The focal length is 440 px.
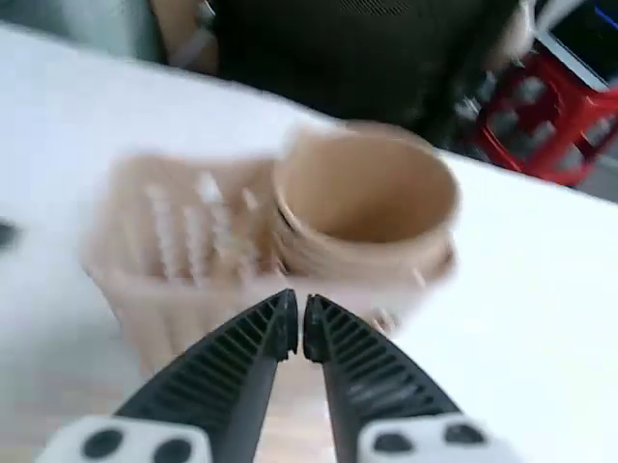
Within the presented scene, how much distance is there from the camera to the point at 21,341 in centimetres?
32.2

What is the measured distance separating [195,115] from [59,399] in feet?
0.960

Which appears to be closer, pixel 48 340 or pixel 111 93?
pixel 48 340

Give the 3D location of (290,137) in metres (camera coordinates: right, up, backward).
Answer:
(-0.014, 0.092, -0.462)

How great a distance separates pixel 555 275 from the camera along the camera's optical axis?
0.397m

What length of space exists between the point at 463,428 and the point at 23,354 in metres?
0.338

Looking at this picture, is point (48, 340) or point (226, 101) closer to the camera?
point (48, 340)

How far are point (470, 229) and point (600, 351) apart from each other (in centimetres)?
14.3

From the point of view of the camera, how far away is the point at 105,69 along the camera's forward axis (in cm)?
49.1

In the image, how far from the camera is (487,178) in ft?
1.485

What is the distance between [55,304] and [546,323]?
397mm

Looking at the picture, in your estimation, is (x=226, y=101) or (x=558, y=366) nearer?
(x=558, y=366)

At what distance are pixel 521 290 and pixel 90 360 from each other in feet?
1.161

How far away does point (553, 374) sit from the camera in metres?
0.347

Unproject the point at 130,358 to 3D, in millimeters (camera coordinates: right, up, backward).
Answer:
(-126, -98, -322)

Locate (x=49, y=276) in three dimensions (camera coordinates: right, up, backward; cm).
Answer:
(-20.3, -4.1, -35.3)

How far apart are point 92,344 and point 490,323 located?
1.027ft

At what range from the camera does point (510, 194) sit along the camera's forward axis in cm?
44.4

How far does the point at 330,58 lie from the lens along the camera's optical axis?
566 millimetres

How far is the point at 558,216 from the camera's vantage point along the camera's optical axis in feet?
1.424

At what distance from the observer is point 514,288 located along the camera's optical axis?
385 mm
